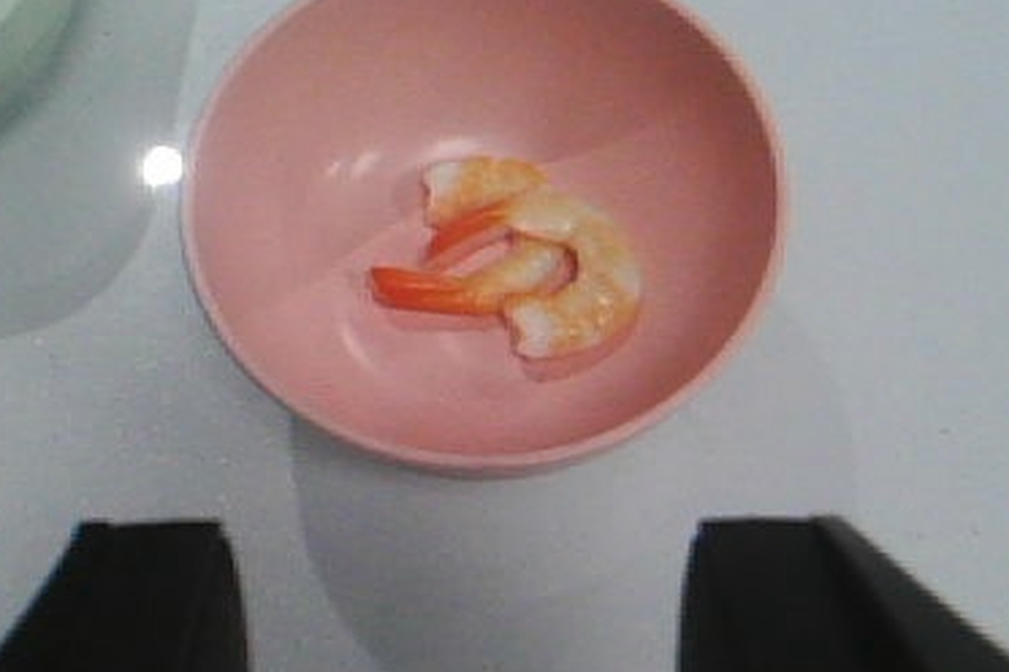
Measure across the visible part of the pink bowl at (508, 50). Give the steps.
True size ≈ 13.2 cm
Edges: (183, 208), (785, 208)
Apparent size = 785 - 183 = 602 px
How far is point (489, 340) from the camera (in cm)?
33.1
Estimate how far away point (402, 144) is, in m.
0.346
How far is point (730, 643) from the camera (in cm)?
9.7
